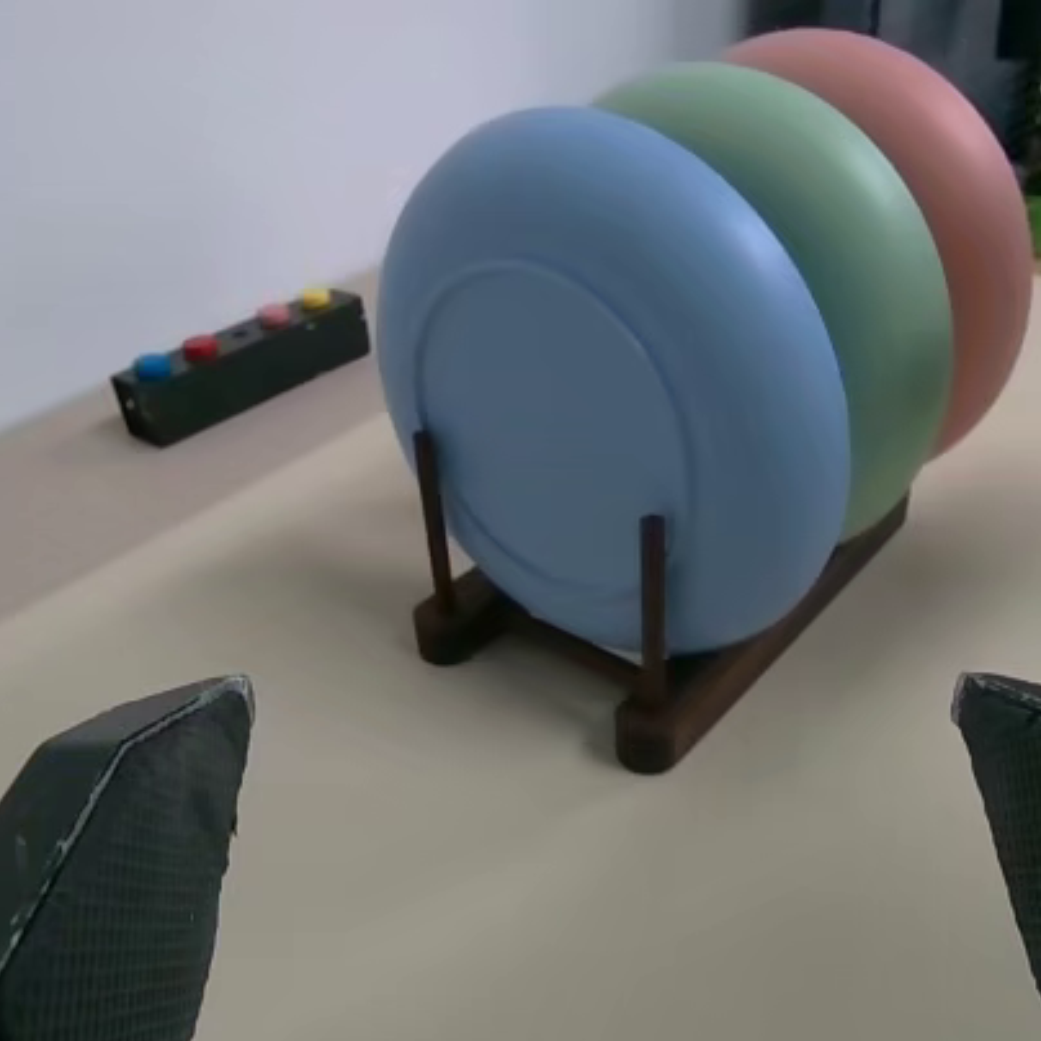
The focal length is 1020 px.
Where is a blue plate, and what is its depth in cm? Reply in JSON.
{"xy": [604, 341], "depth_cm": 28.7}
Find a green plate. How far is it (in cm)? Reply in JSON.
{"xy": [810, 173], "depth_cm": 31.5}
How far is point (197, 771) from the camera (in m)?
0.087
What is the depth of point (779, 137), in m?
0.316
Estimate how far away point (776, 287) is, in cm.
26.5
